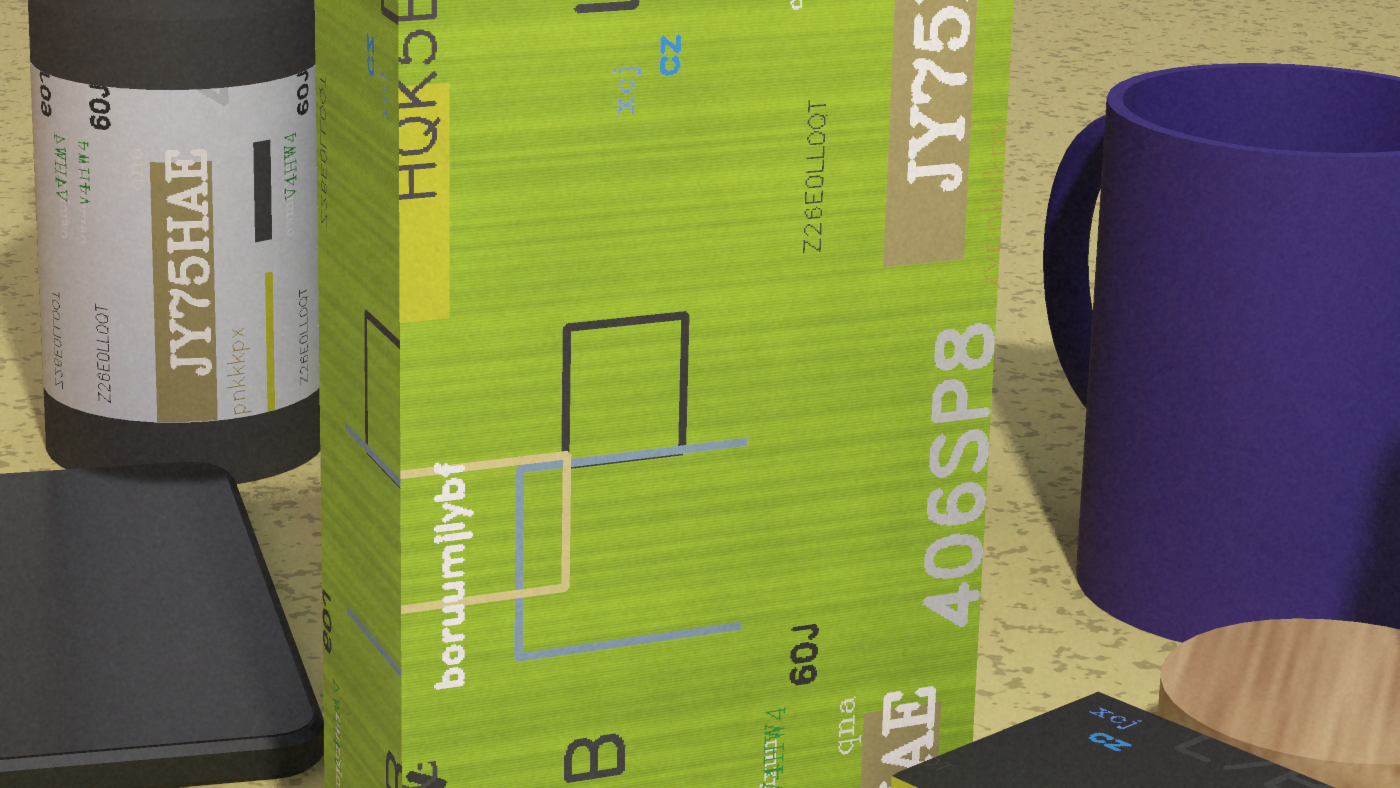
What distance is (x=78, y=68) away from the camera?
69.4 centimetres

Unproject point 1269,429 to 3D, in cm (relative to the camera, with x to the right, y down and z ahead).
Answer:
(10.7, 0.7, 63.3)

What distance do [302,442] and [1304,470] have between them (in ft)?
0.732

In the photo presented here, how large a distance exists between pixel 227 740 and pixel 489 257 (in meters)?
0.148

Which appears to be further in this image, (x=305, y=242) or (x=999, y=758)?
(x=305, y=242)

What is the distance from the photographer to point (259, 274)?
27.99 inches

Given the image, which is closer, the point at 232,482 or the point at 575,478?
the point at 575,478

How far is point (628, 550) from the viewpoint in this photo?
19.24 inches

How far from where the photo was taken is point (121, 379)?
71.2 centimetres

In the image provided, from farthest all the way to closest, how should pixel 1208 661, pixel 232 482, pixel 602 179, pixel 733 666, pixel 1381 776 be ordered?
pixel 232 482 > pixel 1208 661 > pixel 1381 776 > pixel 733 666 > pixel 602 179

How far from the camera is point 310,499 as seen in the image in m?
0.715

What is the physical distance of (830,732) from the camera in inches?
20.17

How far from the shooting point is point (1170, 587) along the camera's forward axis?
2.134ft

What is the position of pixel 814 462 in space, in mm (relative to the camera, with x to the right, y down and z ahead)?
(17, 10, 497)

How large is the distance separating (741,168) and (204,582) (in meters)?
0.210

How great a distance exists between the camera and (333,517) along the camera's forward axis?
50.4 centimetres

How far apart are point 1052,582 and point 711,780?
188 mm

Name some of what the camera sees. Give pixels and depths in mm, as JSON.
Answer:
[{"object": "mug", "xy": [1235, 345], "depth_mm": 630}]
